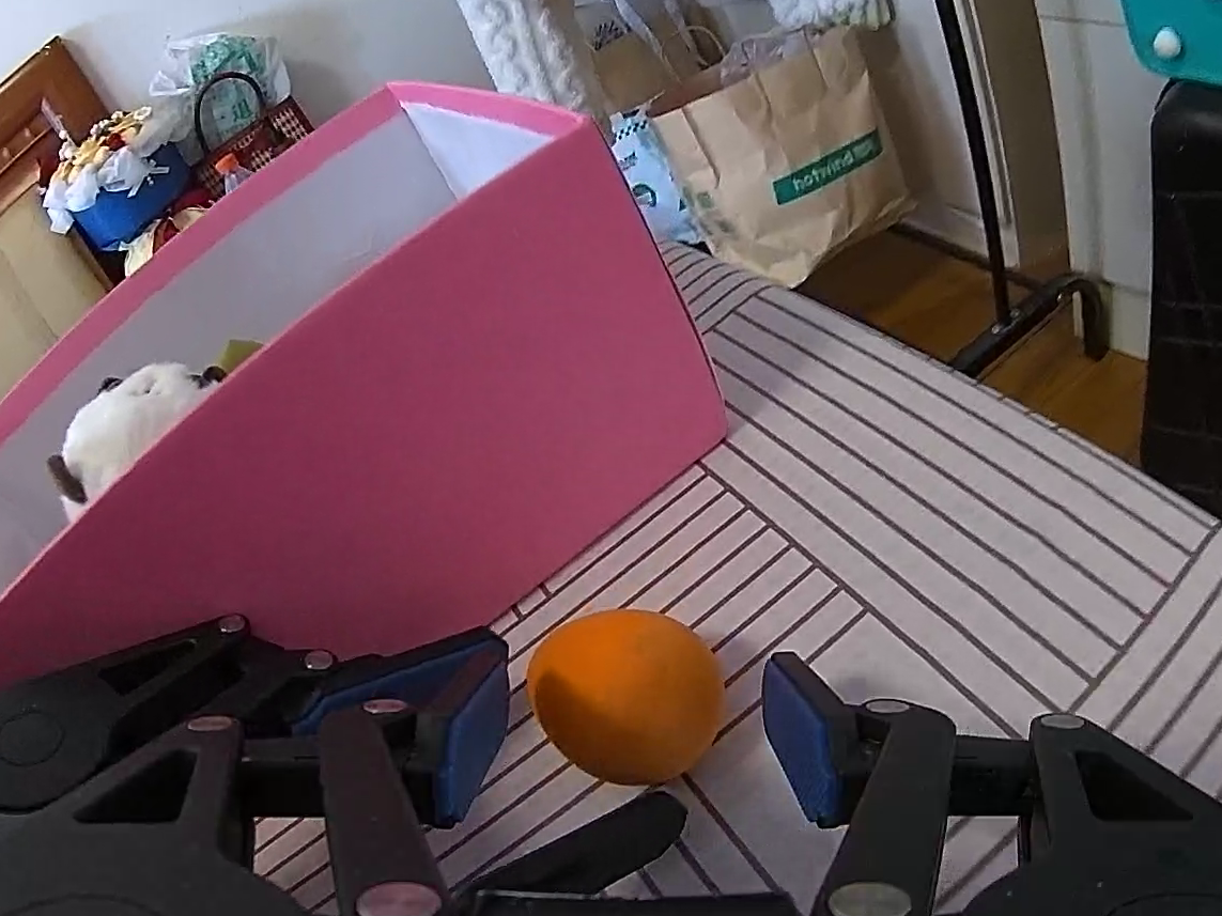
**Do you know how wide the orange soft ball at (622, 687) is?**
4.1 cm

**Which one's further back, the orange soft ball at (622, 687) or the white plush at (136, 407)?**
the white plush

